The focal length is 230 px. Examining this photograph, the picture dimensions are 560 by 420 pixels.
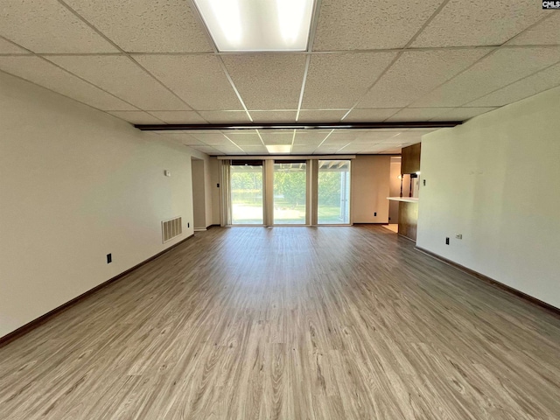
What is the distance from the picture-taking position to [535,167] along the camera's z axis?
262 centimetres

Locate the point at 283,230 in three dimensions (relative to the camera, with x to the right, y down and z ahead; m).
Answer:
(0.12, 0.65, 7.16)

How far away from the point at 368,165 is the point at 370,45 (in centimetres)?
665

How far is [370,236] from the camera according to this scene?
628 centimetres

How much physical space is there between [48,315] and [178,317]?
4.35 feet

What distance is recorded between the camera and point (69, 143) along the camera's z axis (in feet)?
8.55

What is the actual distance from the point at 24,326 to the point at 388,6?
153 inches

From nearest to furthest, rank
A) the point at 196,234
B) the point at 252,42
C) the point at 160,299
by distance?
the point at 252,42 < the point at 160,299 < the point at 196,234

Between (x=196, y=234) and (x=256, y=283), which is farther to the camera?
(x=196, y=234)

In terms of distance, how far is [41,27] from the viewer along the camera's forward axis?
1452 mm

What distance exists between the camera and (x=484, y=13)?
1.36 metres

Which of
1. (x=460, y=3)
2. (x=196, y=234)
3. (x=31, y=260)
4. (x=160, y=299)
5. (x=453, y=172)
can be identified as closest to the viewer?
(x=460, y=3)

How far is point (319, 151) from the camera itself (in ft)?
22.3

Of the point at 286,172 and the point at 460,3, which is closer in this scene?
the point at 460,3

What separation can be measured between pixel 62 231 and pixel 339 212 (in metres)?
7.21

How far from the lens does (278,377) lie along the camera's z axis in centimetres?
166

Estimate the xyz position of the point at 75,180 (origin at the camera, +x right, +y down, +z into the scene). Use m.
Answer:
(-2.40, -0.34, 2.68)

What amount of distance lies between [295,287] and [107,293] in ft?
8.07

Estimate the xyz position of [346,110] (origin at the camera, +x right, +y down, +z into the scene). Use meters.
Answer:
(0.90, -1.34, 3.08)

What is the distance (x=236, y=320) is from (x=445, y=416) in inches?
69.2

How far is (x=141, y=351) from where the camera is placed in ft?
6.31

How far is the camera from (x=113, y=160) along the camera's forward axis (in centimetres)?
329

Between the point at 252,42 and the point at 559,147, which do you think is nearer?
the point at 252,42
